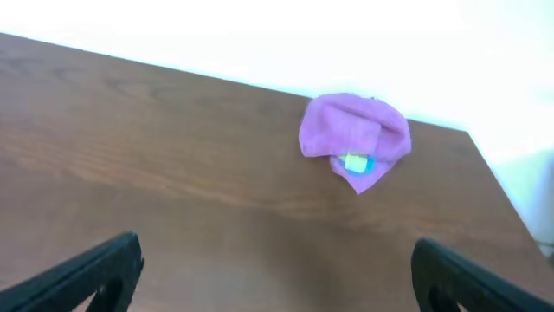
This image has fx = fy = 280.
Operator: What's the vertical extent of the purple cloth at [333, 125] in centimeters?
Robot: 9.1
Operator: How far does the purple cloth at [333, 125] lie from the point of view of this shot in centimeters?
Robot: 54.2
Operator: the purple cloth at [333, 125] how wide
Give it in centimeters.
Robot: 21.3
